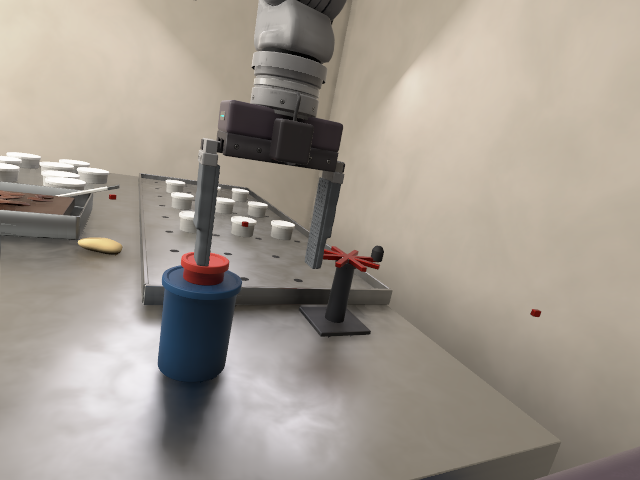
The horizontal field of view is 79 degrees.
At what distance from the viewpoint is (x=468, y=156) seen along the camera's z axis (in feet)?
4.963

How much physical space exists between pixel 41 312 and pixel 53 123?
1.896m

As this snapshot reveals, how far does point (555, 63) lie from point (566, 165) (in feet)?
1.104

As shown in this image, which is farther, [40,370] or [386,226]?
[386,226]

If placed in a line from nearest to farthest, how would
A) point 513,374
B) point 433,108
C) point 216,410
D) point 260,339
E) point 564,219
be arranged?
point 216,410, point 260,339, point 564,219, point 513,374, point 433,108

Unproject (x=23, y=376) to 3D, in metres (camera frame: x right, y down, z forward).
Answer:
(-0.323, 0.149, 0.422)

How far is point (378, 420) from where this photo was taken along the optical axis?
18.38 inches

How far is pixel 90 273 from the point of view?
706mm

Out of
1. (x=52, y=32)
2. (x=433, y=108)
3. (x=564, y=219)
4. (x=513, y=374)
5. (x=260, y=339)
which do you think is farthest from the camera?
(x=52, y=32)

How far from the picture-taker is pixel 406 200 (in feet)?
6.008

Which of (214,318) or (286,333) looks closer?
(214,318)

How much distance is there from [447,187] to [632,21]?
0.740 meters

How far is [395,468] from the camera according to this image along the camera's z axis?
1.309 ft

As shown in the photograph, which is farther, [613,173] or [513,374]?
[513,374]

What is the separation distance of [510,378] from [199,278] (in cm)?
120.7

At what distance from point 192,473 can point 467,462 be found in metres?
0.291

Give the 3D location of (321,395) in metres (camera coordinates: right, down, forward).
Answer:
(0.002, 0.197, 0.492)

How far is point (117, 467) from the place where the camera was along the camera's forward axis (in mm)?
338

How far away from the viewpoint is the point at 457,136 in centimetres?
157.2

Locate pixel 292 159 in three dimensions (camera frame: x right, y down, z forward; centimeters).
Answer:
(-2.4, -7.1, 34.3)

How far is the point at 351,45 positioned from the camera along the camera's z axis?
95.30 inches

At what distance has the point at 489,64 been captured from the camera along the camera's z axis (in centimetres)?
145.4

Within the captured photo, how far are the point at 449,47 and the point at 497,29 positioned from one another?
9.61 inches
